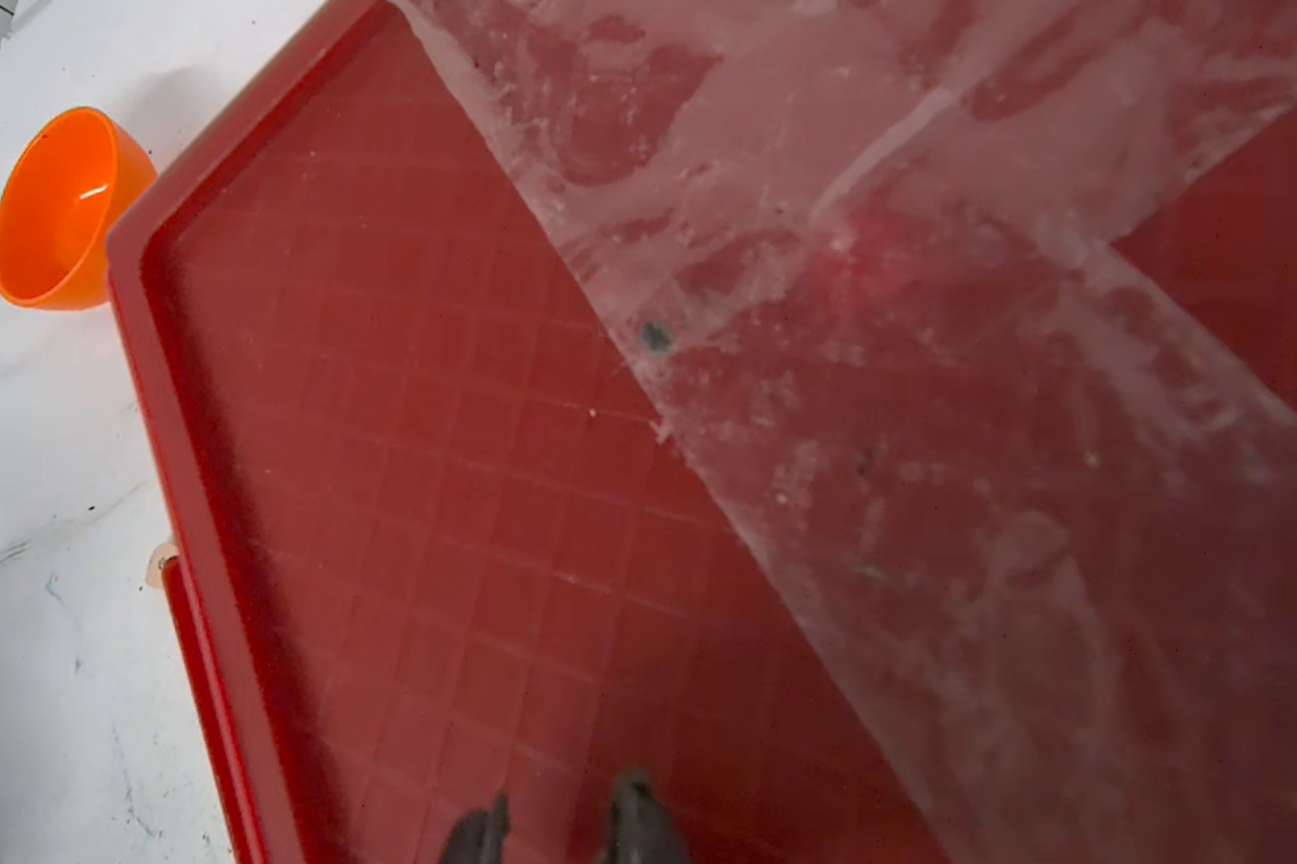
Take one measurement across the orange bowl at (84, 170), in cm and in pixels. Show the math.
Physical size ≈ 11.4 cm
Edge pixels: (29, 307), (106, 115)
Size in pixels = √((106 − 29)² + (307 − 115)²) = 207 px
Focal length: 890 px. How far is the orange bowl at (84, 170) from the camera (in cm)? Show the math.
Distance = focal length × physical size / size in pixels = 890 × 11.4 / 207 = 49.0 cm
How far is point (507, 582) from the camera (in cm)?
11.9
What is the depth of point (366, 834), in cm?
12.1
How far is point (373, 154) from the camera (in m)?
0.156
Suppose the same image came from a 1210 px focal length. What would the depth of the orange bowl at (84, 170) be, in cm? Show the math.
Distance = focal length × physical size / size in pixels = 1210 × 11.4 / 207 = 66.6 cm
